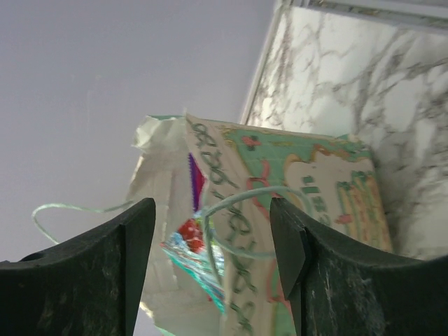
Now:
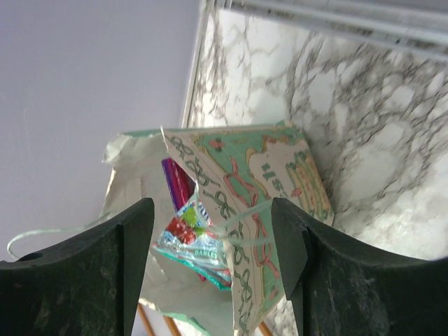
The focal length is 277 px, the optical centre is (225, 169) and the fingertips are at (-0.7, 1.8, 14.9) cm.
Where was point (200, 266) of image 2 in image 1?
[207, 282]
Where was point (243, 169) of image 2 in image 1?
[276, 175]
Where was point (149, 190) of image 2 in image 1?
[179, 186]
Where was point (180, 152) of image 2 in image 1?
[199, 140]
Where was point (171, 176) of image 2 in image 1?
[196, 172]
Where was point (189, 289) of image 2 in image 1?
[198, 305]
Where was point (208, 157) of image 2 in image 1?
[235, 153]
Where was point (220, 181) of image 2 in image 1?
[240, 183]
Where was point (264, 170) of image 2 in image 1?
[304, 182]
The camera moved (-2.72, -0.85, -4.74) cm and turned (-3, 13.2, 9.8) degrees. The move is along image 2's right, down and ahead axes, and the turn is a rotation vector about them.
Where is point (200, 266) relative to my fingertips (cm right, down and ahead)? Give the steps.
Match in image 1: (207, 282)
Lens distortion: small
With the camera's turn undone = (207, 282) rotated by (3, -13.2, -9.8) degrees = (161, 276)
Disparity in x = 161 - 200 = -39 px
Pixels from centre = 161 - 225 = -64 px
Depth = (focal length · move right - pixels from centre · move ahead) / disparity = (277 · (-2.72) - (-64) · (-4.74)) / (-39) = (-753.44 - 303.36) / (-39) = -1056.8 / (-39) = 27.1 cm
Right of the camera = (x - centre x) · depth / focal length = (200 - 225) · 27.1 / 277 = -2.4 cm
Down from the camera = (y - centre y) · depth / focal length = (266 - 169) · 27.1 / 277 = 9.5 cm
From the fingertips = (right, down, depth) - fingertips = (-2.4, 9.5, 27.1) - (-0.7, 1.8, 14.9) = (-1.7, 7.7, 12.2) cm
Between the fingers? no
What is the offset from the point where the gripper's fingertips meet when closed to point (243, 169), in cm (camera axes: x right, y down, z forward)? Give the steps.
Match in image 1: (276, 175)
Lens distortion: small
With the camera's turn undone = (276, 175) rotated by (3, -13.2, -9.8) degrees = (211, 157)
Disparity in x = 211 - 243 = -32 px
Pixels from centre = 211 - 225 = -14 px
Depth = (focal length · move right - pixels from centre · move ahead) / disparity = (277 · (-2.72) - (-14) · (-4.74)) / (-32) = (-753.44 - 66.36) / (-32) = -819.8 / (-32) = 25.6 cm
Right of the camera = (x - centre x) · depth / focal length = (243 - 225) · 25.6 / 277 = 1.7 cm
Down from the camera = (y - centre y) · depth / focal length = (169 - 169) · 25.6 / 277 = 0.0 cm
From the fingertips = (right, down, depth) - fingertips = (1.7, 0.0, 25.6) - (-0.7, 1.8, 14.9) = (2.4, -1.8, 10.7) cm
Between the fingers? no
